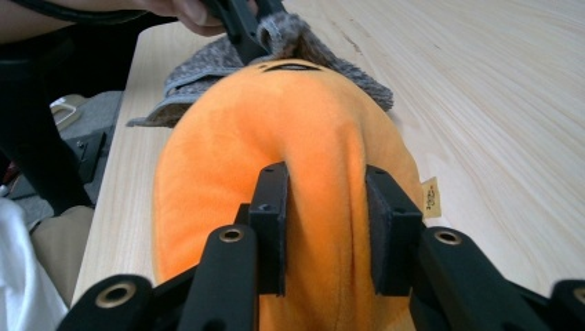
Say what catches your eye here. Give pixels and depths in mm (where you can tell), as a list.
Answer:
- grey cloth (207, 68)
- orange plush toy (324, 179): 89 mm

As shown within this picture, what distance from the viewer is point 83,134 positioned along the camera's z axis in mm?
1394

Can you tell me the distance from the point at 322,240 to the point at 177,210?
0.055m

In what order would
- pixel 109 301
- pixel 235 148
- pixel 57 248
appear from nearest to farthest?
1. pixel 109 301
2. pixel 235 148
3. pixel 57 248

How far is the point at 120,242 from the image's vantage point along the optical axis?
0.200 m

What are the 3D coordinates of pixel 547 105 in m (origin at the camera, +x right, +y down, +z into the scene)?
(0.212, -0.050, 0.248)

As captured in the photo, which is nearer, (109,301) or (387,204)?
(109,301)

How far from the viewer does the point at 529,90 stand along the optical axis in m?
0.264

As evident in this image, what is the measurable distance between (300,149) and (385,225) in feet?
0.114

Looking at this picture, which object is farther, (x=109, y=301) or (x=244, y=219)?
(x=244, y=219)

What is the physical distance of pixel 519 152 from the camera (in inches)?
8.54

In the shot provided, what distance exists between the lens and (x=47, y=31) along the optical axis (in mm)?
320

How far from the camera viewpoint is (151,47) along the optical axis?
40.0cm

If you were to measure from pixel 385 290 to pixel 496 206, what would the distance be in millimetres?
152

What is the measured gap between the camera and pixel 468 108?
0.255 meters

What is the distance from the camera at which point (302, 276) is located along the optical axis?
0.086 m

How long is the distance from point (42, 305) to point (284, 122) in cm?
27.4

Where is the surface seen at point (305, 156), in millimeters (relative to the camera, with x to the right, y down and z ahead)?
(4, -3, 93)
